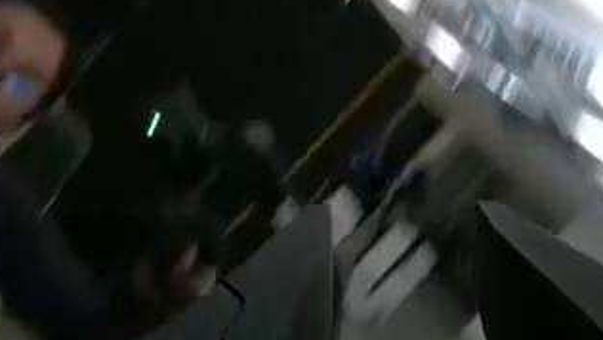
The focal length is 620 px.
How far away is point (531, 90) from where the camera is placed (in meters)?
3.326

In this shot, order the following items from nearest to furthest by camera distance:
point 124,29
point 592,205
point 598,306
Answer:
point 598,306
point 124,29
point 592,205

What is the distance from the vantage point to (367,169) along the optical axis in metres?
3.231

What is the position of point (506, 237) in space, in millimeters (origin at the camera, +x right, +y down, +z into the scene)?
(30, 10, 87)

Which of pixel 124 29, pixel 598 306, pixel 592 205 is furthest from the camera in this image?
pixel 592 205

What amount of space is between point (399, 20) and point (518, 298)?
319.1 centimetres

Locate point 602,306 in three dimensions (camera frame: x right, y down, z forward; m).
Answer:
(0.033, 0.015, 0.066)

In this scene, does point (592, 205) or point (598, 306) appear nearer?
point (598, 306)

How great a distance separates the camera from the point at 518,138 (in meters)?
3.336

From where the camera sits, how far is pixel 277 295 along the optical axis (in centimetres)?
7.2

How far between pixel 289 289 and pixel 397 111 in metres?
3.202

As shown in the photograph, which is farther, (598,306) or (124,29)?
(124,29)

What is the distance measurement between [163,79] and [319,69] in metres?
0.770

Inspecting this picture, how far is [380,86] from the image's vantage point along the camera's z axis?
10.409 ft

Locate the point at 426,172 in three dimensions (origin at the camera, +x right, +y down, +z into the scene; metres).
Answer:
(0.678, 0.012, 3.276)

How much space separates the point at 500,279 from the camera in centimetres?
8.8

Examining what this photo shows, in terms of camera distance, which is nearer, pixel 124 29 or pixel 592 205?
pixel 124 29

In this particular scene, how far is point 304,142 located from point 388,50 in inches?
25.69

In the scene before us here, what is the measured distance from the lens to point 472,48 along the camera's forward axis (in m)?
3.247

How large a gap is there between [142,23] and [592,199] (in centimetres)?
257.7

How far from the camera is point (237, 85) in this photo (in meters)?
2.991

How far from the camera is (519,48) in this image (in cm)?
323.5

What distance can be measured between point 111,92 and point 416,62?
1.538 m
